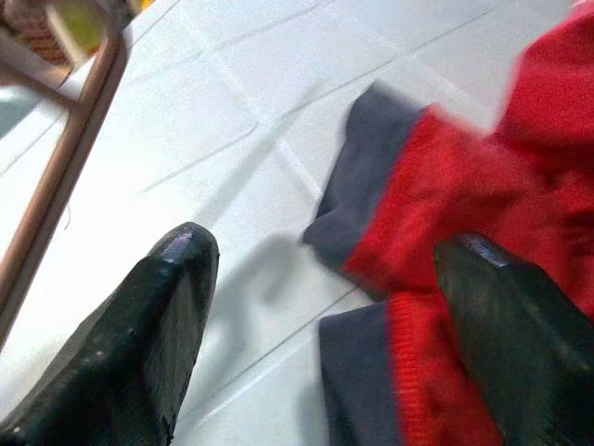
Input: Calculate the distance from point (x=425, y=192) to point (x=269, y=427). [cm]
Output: ~9.0 centimeters.
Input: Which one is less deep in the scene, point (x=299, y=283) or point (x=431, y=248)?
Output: Point (x=431, y=248).
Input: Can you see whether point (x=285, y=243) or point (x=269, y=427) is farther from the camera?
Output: Point (x=285, y=243).
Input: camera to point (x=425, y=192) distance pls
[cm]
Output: ~12.2 centimeters.
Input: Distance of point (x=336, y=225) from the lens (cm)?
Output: ~14.1 centimeters.
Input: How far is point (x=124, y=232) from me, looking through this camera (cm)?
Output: ~16.8 centimeters.
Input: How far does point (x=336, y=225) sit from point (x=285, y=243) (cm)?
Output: ~3.0 centimeters.
